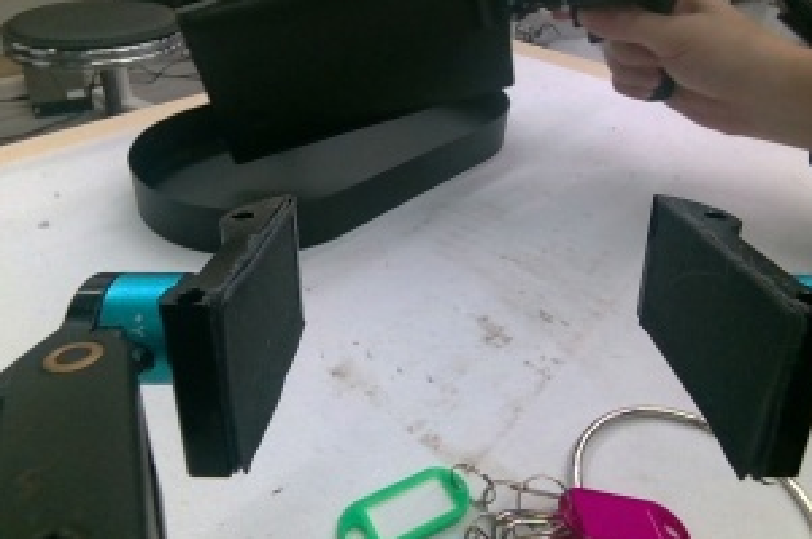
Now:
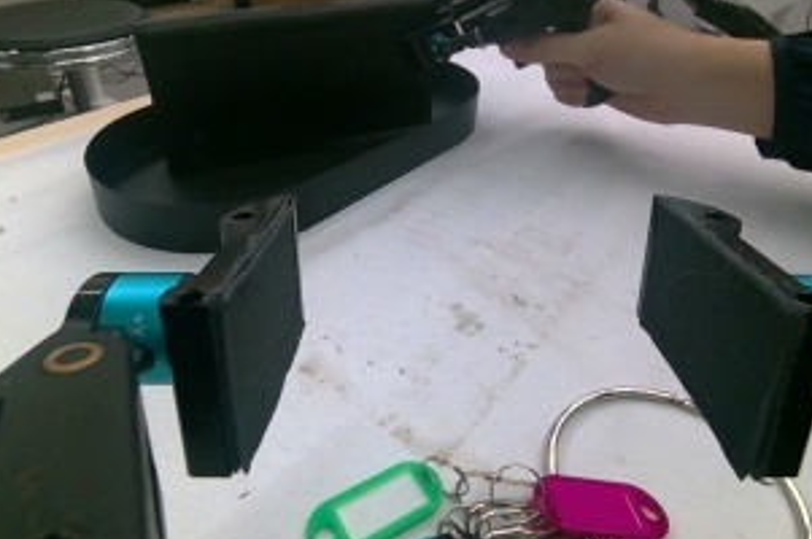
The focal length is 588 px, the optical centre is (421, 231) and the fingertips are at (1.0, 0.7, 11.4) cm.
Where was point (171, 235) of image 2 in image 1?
[206, 235]
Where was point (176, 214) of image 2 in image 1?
[212, 214]
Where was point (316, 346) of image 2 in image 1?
[347, 351]
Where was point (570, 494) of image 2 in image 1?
[594, 508]
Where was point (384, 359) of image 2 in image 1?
[413, 367]
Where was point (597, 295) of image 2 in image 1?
[622, 314]
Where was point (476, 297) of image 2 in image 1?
[503, 311]
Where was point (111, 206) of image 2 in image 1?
[151, 204]
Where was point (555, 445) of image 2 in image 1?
[579, 458]
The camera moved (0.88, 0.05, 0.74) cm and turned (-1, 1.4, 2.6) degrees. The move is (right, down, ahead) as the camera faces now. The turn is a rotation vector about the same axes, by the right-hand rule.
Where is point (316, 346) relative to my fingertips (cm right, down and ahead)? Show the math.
Same point in image 1: (347, 351)
Lens distortion: small
Without the rotation = (347, 351) rotated by (1, -1.4, -2.6) degrees = (338, 344)
Disparity in x = 338 − 316 = 22 px
Pixels from centre = 338 − 421 = -83 px
Depth = (focal length × move right − pixels from centre × move ahead) / disparity = (588 × 0.88 − (-83) × 0.74) / 22 = (517.44 − (-61.42)) / 22 = 578.86 / 22 = 26.3 cm
Right of the camera = (x − centre x) × depth / focal length = (316 − 421) × 26.3 / 588 = -4.7 cm
Down from the camera = (y − centre y) × depth / focal length = (346 − 231) × 26.3 / 588 = 5.1 cm
From the fingertips = (right, down, depth) − fingertips = (-4.7, 5.1, 26.3) − (1.0, 0.7, 11.4) = (-5.7, 4.4, 14.9) cm
Between the fingers? no
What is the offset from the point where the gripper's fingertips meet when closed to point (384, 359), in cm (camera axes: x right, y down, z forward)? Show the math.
Same point in image 1: (413, 367)
Lens distortion: small
Without the rotation = (413, 367) rotated by (1, -1.4, -2.6) degrees = (405, 357)
Disparity in x = 405 − 384 = 21 px
Pixels from centre = 405 − 421 = -16 px
Depth = (focal length × move right − pixels from centre × move ahead) / disparity = (588 × 0.88 − (-16) × 0.74) / 21 = (517.44 − (-11.84)) / 21 = 529.28 / 21 = 25.2 cm
Right of the camera = (x − centre x) × depth / focal length = (384 − 421) × 25.2 / 588 = -1.6 cm
Down from the camera = (y − centre y) × depth / focal length = (359 − 231) × 25.2 / 588 = 5.5 cm
From the fingertips = (right, down, depth) − fingertips = (-1.6, 5.5, 25.2) − (1.0, 0.7, 11.4) = (-2.6, 4.8, 13.8) cm
Between the fingers? no
